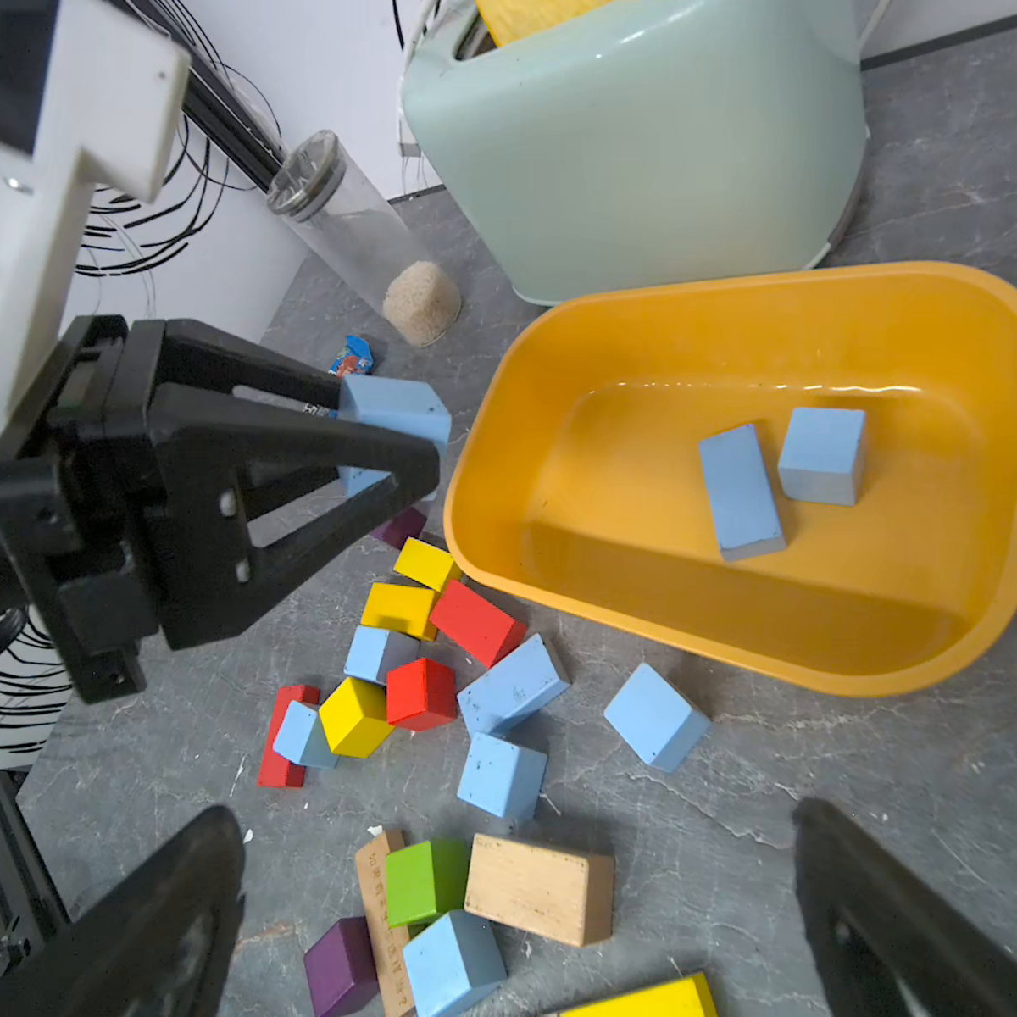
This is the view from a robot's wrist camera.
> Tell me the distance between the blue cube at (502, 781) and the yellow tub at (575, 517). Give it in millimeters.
142
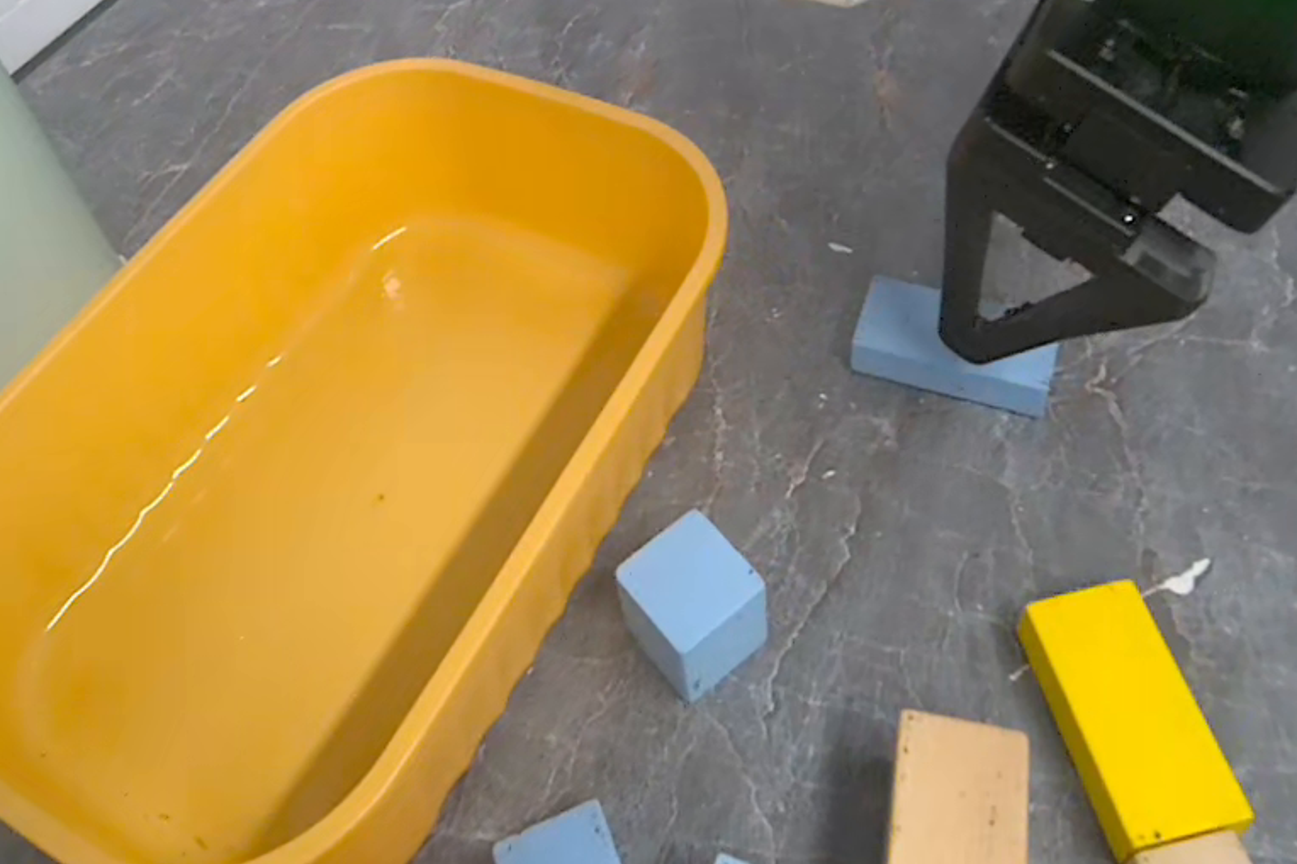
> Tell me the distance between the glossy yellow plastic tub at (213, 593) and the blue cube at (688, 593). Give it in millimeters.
148
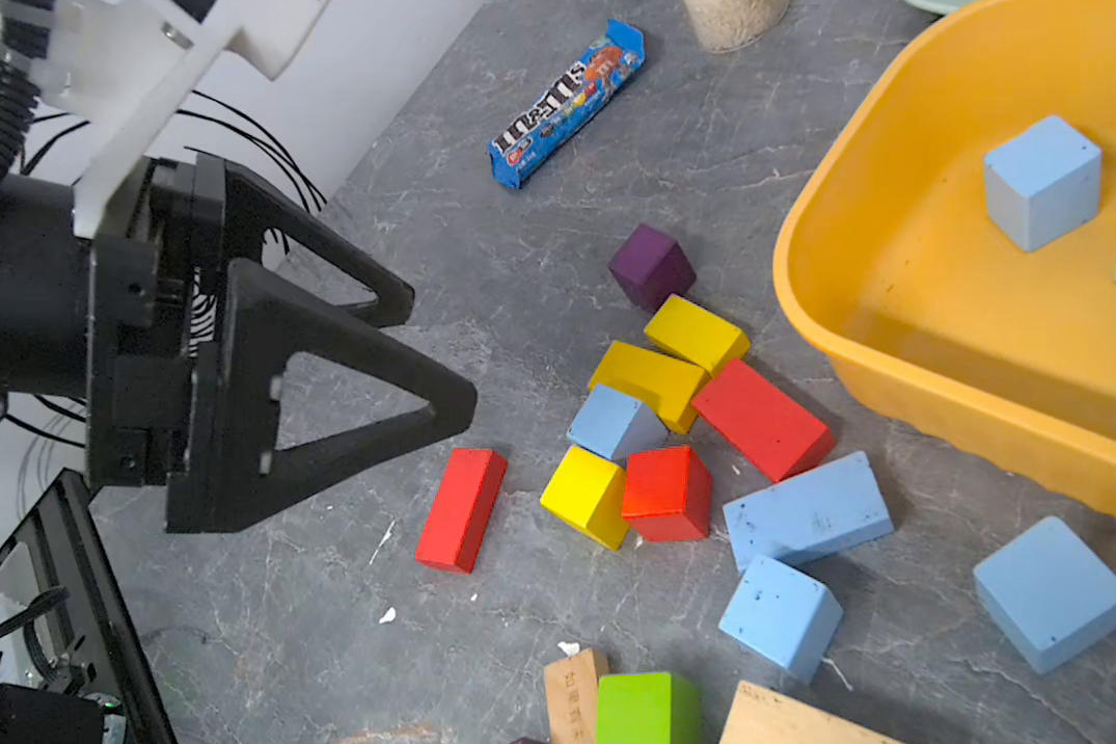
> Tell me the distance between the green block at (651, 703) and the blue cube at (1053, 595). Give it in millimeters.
133
